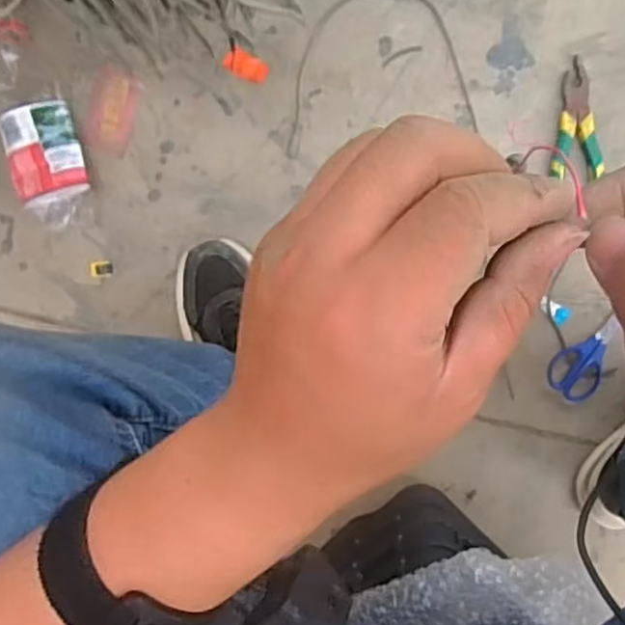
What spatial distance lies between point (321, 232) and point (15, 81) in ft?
2.35

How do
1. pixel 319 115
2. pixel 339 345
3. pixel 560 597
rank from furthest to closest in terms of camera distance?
pixel 319 115, pixel 560 597, pixel 339 345

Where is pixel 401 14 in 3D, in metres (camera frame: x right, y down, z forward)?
(0.105, -0.319, 0.762)

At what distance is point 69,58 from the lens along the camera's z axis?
2.651 feet

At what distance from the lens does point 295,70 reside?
0.78 meters

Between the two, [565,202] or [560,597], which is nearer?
[565,202]

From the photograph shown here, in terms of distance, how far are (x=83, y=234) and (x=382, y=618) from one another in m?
0.53

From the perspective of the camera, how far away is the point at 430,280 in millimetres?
163

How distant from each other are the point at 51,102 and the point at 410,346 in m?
0.70

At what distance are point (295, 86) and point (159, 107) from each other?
14.8 centimetres

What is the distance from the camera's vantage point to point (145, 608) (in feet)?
0.72

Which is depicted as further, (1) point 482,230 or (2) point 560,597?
(2) point 560,597

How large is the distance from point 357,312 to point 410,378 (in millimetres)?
23

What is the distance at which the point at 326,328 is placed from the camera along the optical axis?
6.51 inches

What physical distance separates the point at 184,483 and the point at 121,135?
2.145ft

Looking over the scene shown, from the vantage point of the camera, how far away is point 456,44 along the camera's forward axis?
752 millimetres

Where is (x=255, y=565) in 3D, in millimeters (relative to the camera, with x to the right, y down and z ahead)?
(-18, 83, 216)

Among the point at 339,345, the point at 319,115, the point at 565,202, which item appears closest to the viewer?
the point at 339,345

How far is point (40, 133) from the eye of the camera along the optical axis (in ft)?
2.52

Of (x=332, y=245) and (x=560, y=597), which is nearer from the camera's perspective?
(x=332, y=245)

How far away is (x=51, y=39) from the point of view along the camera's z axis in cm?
79.7

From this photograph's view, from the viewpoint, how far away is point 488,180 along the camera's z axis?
6.90 inches

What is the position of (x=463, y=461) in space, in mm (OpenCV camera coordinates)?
(180, 177, 750)
